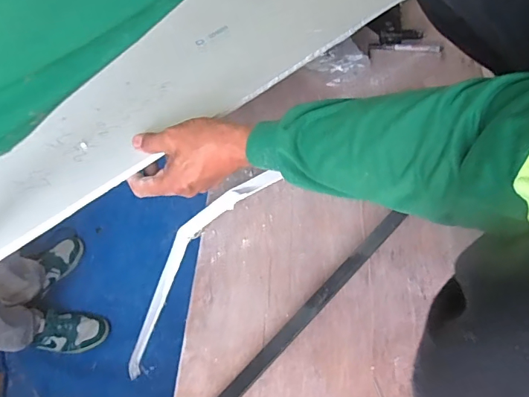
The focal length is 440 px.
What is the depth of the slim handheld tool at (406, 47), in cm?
82.3
